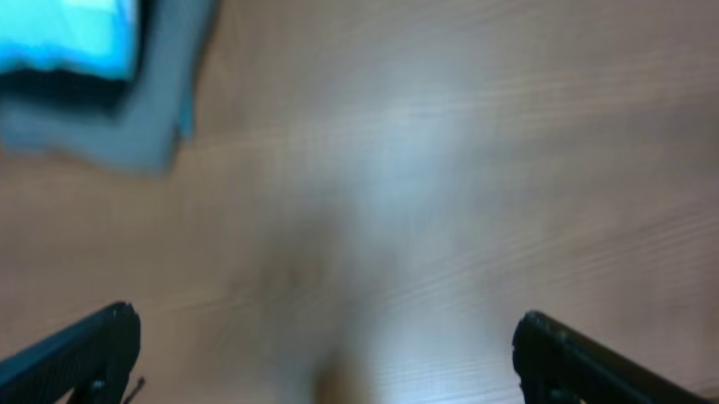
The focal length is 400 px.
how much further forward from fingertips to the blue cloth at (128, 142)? 0.306 m.
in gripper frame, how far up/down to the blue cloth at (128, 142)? 0.064 m down.
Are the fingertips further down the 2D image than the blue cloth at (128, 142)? Yes.
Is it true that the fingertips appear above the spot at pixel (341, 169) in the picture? No.
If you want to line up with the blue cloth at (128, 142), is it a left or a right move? Left.
